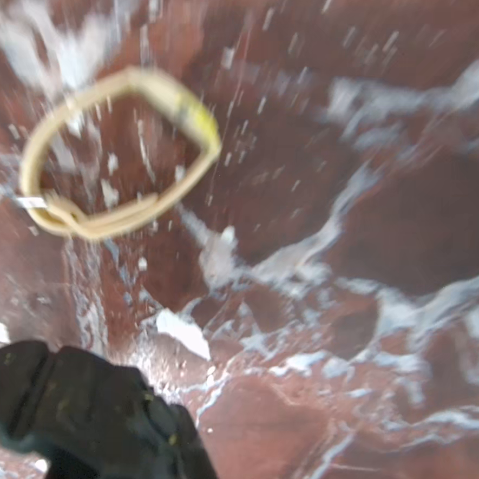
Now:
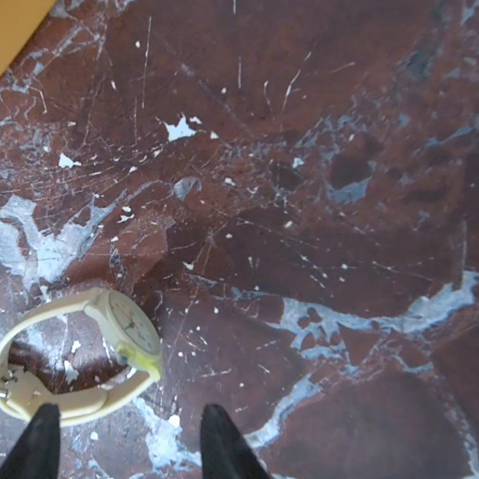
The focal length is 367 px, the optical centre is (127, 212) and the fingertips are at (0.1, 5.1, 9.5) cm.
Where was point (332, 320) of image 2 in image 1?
[387, 98]
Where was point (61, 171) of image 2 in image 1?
out of view
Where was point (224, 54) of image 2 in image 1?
out of view
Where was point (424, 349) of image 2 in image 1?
out of view
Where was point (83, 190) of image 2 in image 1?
out of view
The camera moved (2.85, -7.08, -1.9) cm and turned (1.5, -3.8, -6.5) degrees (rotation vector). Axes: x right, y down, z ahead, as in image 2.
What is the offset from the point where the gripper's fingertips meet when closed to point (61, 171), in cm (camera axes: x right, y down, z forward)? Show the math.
In image 1: out of view, so can't triangulate
Estimated depth ≈ 15.9 cm
Right of the camera = (x - centre x) * depth / focal length = (61 - 127) * 15.9 / 367 = -2.9 cm
Down from the camera = (y - centre y) * depth / focal length = (171 - 212) * 15.9 / 367 = -1.8 cm
Offset = (right, down, depth) - fingertips = (-2.9, -1.8, 15.9) - (0.1, 5.1, 9.5) = (-3.0, -6.9, 6.4) cm
Would the fingertips close on that exact spot? no
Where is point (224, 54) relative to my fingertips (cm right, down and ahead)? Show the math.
In image 1: out of view, so can't triangulate
Estimated depth ≈ 15.4 cm
Right of the camera ≈ 4.1 cm
Down from the camera ≈ -6.2 cm
Offset = (right, down, depth) - fingertips = (4.1, -6.2, 15.4) - (0.1, 5.1, 9.5) = (4.0, -11.3, 5.9) cm
Would the fingertips close on that exact spot? no
